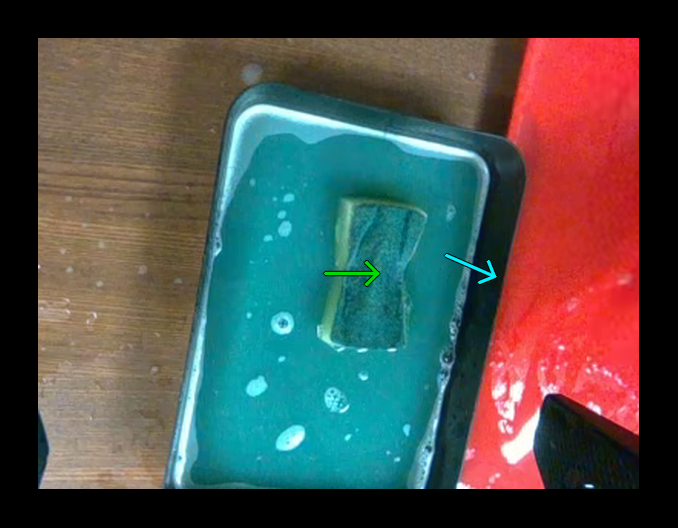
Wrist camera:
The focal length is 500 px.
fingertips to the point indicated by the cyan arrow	0.27 meters.
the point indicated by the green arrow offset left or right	Right by 0.05 meters.
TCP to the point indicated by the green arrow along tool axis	0.21 meters.
